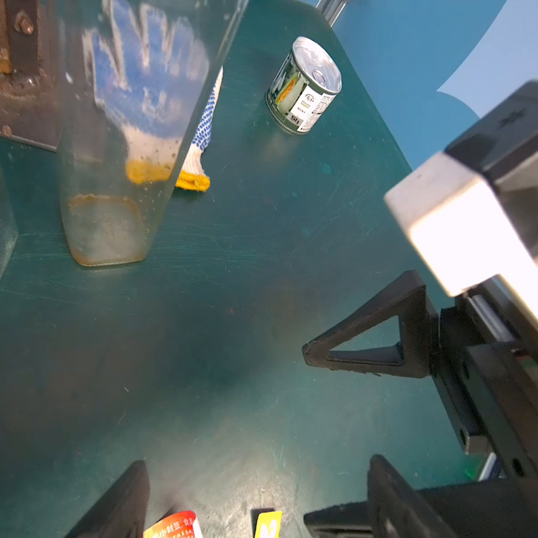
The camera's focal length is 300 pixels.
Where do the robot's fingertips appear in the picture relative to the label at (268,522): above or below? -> In the picture, the robot's fingertips are above the label at (268,522).
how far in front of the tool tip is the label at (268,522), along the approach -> About 6.3 cm along the axis.
